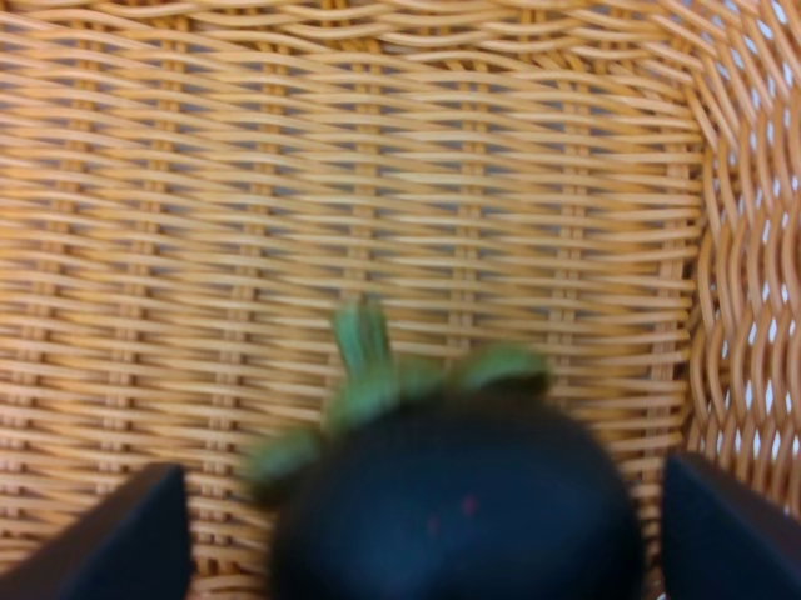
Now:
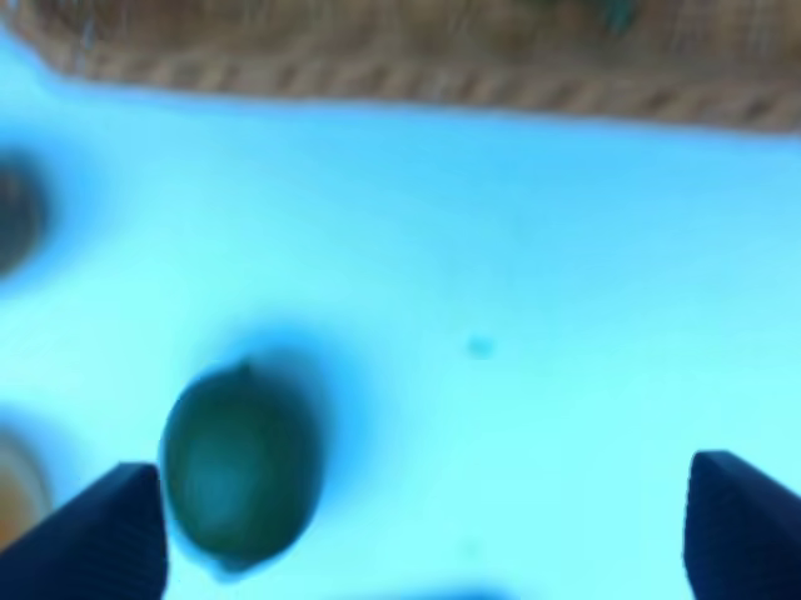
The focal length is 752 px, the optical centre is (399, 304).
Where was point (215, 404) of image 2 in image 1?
out of view
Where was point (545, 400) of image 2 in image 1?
out of view
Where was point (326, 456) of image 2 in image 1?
out of view
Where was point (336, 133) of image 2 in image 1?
out of view
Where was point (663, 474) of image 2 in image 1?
out of view
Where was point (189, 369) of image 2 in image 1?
out of view
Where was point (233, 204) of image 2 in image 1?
out of view
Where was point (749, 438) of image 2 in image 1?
out of view
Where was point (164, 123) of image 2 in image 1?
out of view
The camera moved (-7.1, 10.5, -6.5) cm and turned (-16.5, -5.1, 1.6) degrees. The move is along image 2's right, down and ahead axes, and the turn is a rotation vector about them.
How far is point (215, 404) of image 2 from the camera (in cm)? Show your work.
Same point in image 1: out of view, so can't triangulate
Depth ~ 24.9 cm
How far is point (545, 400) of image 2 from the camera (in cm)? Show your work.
Same point in image 1: out of view, so can't triangulate
Depth ~ 29.1 cm
